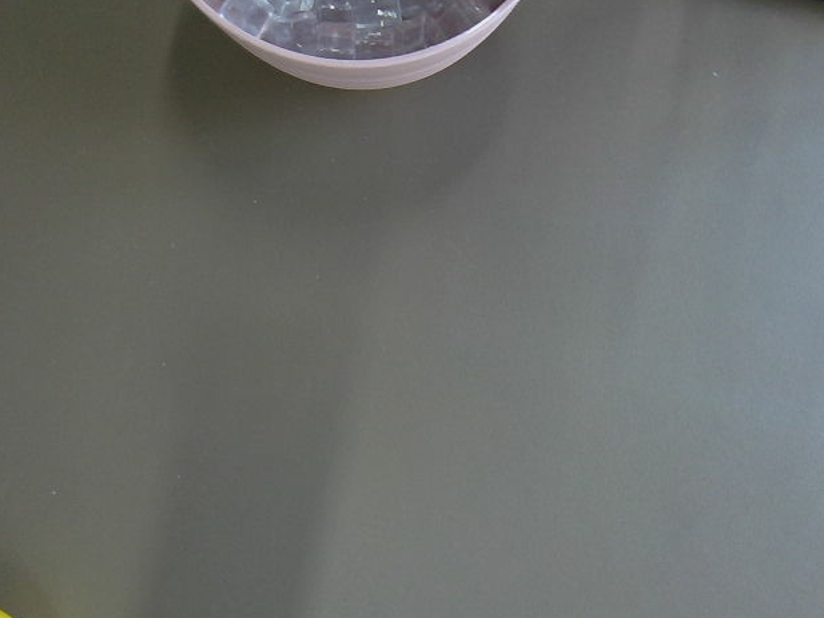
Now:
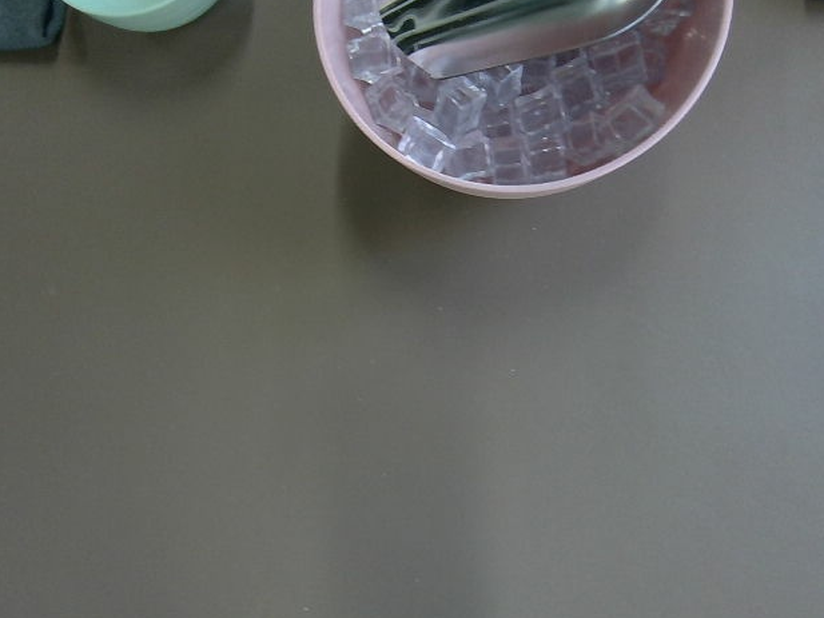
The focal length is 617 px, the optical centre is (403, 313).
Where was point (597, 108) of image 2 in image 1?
[434, 10]
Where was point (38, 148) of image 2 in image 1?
out of view
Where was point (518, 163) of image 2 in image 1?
[347, 48]
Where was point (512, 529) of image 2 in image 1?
[297, 435]
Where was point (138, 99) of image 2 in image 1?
out of view
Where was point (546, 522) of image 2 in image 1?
[333, 432]
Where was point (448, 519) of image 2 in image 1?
[232, 420]
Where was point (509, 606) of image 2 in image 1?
[282, 513]
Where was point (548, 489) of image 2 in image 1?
[339, 399]
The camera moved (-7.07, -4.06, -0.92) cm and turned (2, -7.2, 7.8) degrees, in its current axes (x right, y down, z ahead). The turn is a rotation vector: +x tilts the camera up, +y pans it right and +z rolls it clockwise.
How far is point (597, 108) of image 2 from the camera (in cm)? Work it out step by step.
Match in image 1: (434, 10)
Lens distortion: small
With the camera's turn undone = (434, 10) rotated by (-2, 7.2, -7.8) degrees = (471, 27)
Disparity in x = 471 - 597 = -126 px
Pixels from centre = 471 - 403 = 68 px
Depth = (focal length · move right - pixels from centre · move ahead) / disparity = (617 · (-7.07) - 68 · (-0.92)) / (-126) = (-4362.19 - (-62.56)) / (-126) = -4299.63 / (-126) = 34.1 cm
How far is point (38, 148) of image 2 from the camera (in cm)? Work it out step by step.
Match in image 1: out of view, so can't triangulate
Depth by eye ≈ 42.8 cm
